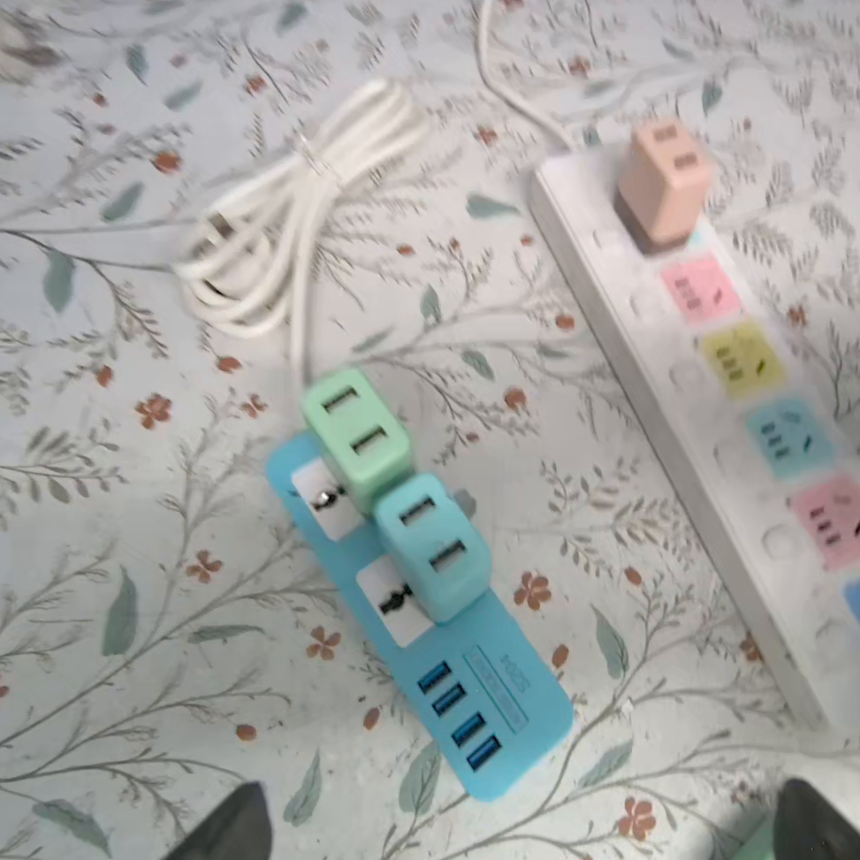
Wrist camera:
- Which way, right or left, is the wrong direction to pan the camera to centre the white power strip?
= left
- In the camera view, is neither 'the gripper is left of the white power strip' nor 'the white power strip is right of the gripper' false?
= yes
